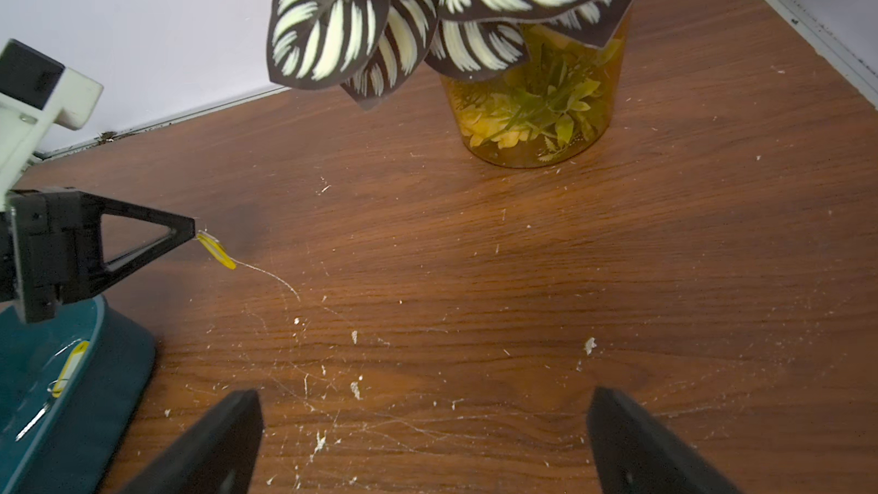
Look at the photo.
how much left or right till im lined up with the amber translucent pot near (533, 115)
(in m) 0.087 to the right
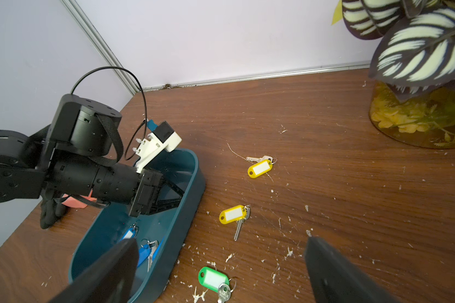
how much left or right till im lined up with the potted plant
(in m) 0.140 to the right
